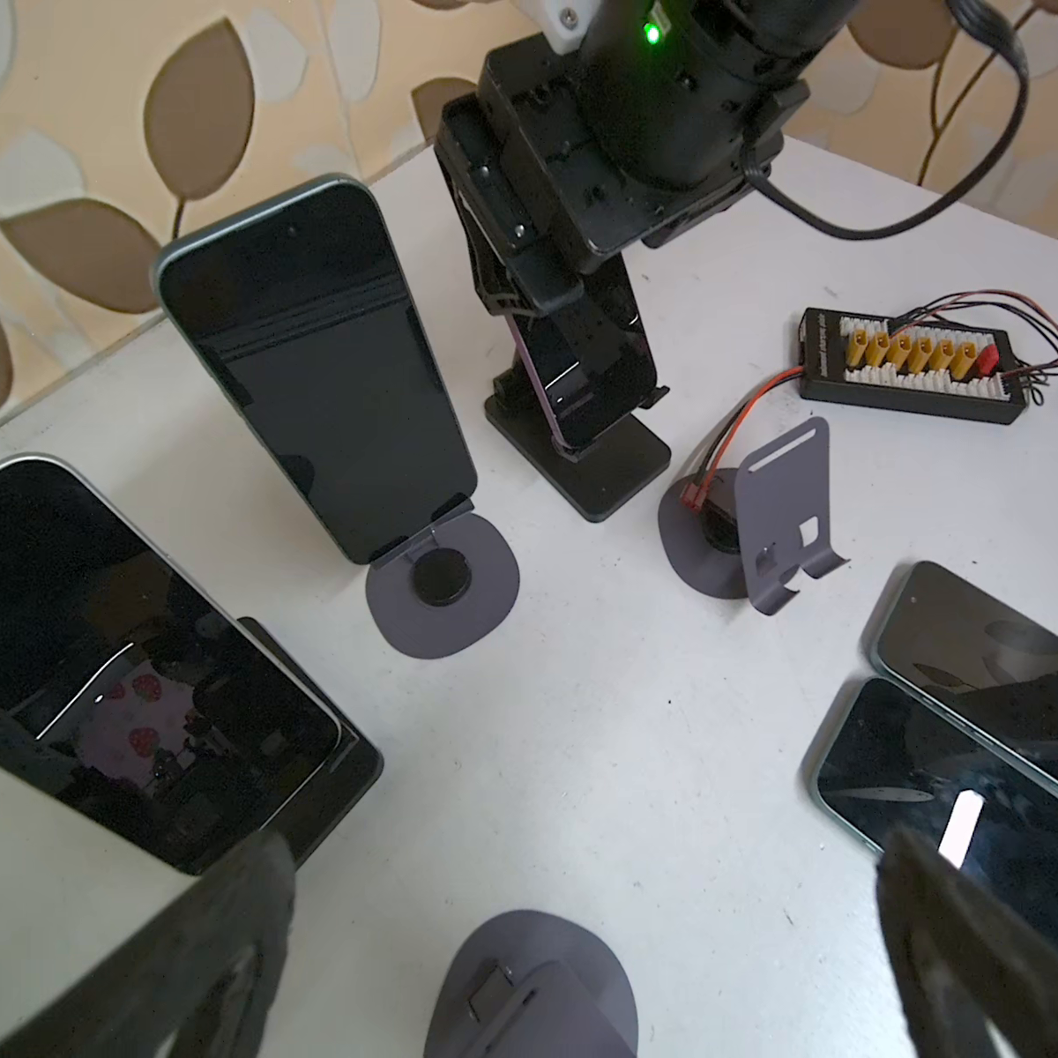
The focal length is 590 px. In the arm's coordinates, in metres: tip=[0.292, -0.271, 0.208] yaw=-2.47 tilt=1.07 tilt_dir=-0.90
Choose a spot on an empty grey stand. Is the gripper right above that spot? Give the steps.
Empty grey stand: at (532, 990)
Going straight down, the gripper lands at: (588, 927)
Offset right in the picture ≈ -0.015 m
Offset up in the picture ≈ -0.017 m
Picture right, in the arm's axes = (cos(yaw), sin(yaw)) = (cos(-2.47), sin(-2.47)) = (-0.783, -0.622)
Picture up, in the arm's axes = (-sin(yaw), cos(yaw)) = (0.622, -0.783)
Move = offset right * picture right + offset up * picture up = -0.015 * (-0.783, -0.622) + (-0.017) * (0.622, -0.783) = (0.001, 0.023) m
Target = tip + move = (0.292, -0.271) + (0.001, 0.023) = (0.293, -0.248) m
Length of the move = sqrt(0.001^2 + 0.023^2) = 0.023 m
Lined up (within 0.02 m)? 0.023 >= 0.02, so no
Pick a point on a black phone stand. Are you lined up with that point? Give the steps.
Black phone stand: at (614, 467)
Going straight down, the gripper lands at: (588, 927)
Offset right in the picture ≈ 0.018 m
Offset up in the picture ≈ 0.225 m
Picture right, in the arm's axes = (cos(yaw), sin(yaw)) = (cos(-2.47), sin(-2.47)) = (-0.783, -0.622)
Picture up, in the arm's axes = (-sin(yaw), cos(yaw)) = (0.622, -0.783)
Move = offset right * picture right + offset up * picture up = 0.018 * (-0.783, -0.622) + 0.225 * (0.622, -0.783) = (0.126, -0.187) m
Target = tip + move = (0.292, -0.271) + (0.126, -0.187) = (0.418, -0.458) m
Length of the move = sqrt(0.126^2 + (-0.187)^2) = 0.225 m
Lined up (within 0.02 m)? 0.225 >= 0.02, so no
